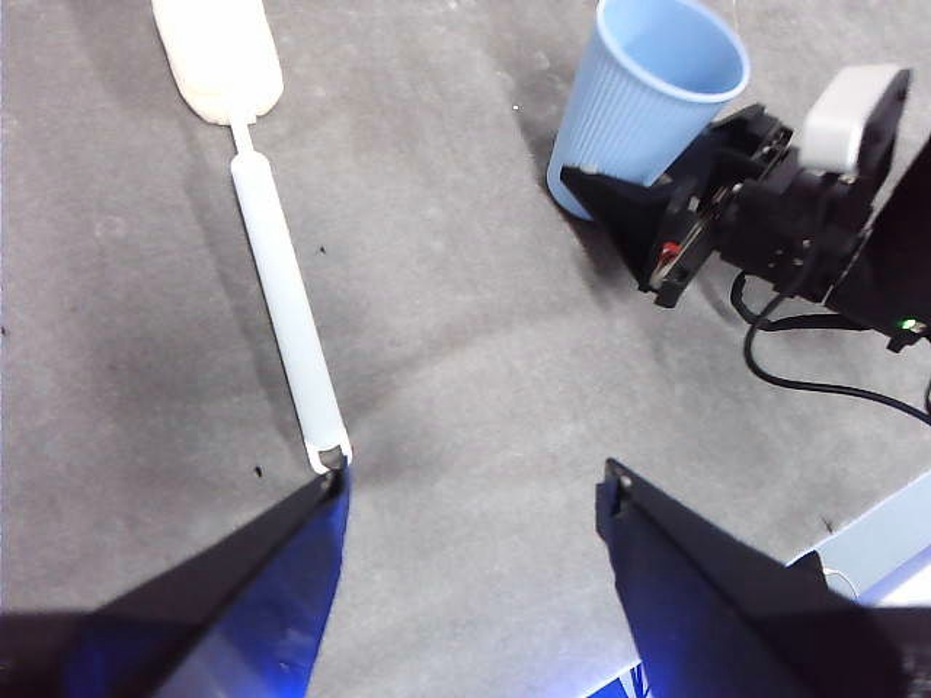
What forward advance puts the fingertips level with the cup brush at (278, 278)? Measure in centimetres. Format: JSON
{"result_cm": 20.3}
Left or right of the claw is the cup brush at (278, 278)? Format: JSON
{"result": "left"}
